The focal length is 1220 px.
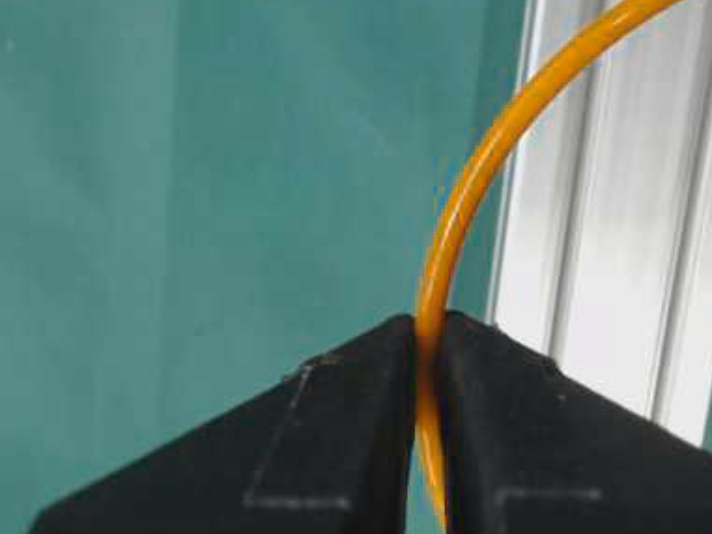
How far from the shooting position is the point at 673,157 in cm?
30.3

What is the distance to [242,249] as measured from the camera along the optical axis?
0.34 metres

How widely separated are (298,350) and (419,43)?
0.10m

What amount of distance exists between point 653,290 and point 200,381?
13.3 cm

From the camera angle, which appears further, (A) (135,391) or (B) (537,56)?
(A) (135,391)

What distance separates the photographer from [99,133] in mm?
332

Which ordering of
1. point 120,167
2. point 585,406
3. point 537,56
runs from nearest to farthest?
point 585,406
point 537,56
point 120,167

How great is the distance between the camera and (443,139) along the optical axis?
32.9 centimetres

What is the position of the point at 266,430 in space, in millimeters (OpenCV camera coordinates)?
(-7, 13, 100)

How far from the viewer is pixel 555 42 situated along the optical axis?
0.29 m

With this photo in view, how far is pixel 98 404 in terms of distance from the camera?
0.36 meters

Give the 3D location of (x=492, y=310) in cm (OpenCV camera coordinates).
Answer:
(3.7, 1.2, 32.8)

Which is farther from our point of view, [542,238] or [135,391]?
[135,391]

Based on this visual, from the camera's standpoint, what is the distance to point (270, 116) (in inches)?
12.94

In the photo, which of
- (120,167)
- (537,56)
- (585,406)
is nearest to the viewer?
(585,406)

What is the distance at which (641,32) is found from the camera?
0.962 ft

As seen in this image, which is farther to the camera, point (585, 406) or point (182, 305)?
point (182, 305)

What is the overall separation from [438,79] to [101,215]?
10.0 centimetres

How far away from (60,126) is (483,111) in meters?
0.11

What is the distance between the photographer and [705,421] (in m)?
0.33

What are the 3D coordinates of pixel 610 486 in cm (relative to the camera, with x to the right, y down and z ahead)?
(1.8, 1.6, 8.5)

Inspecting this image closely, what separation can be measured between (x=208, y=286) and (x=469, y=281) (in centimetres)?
7.4

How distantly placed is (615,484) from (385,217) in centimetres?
25.3
